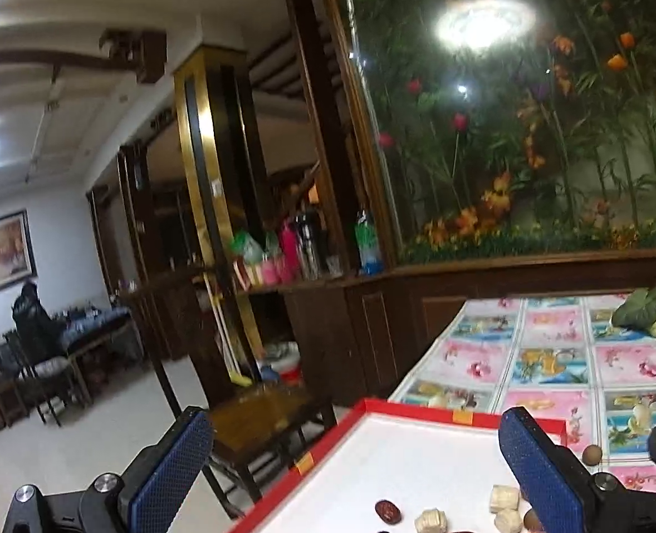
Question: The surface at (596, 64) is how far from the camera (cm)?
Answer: ~93.6 cm

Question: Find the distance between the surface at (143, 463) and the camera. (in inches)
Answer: ~2.7 in

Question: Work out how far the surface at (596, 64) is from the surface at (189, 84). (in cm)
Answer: ~247.4 cm

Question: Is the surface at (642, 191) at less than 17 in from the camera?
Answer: No

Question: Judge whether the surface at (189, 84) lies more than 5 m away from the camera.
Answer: No

